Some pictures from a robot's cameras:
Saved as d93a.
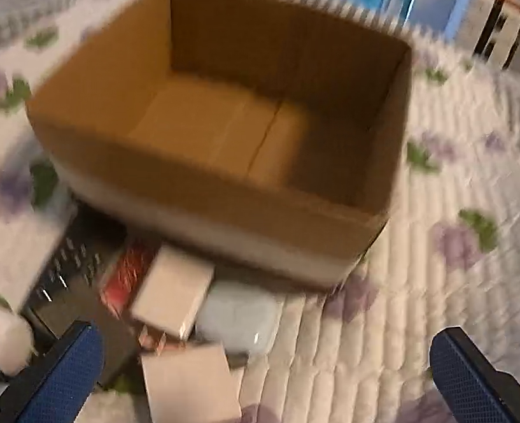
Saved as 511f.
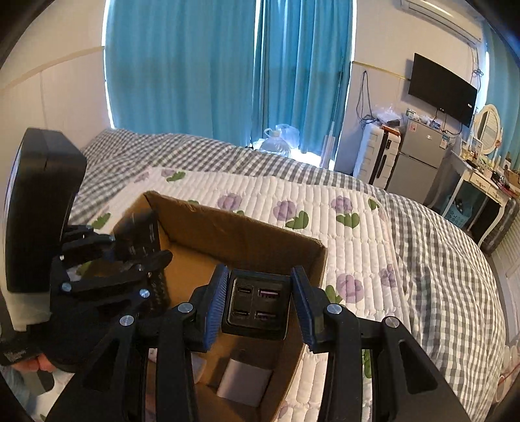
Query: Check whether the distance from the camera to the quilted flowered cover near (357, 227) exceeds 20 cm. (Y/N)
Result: Y
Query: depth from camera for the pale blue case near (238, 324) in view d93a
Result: 24.3 cm
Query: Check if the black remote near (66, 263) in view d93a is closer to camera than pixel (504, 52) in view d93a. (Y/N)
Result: Y
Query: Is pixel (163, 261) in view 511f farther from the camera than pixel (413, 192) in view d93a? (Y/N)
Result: N
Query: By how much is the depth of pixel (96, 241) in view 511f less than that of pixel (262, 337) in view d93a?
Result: 11.2 cm
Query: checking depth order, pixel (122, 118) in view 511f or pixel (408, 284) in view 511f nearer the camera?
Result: pixel (408, 284) in view 511f
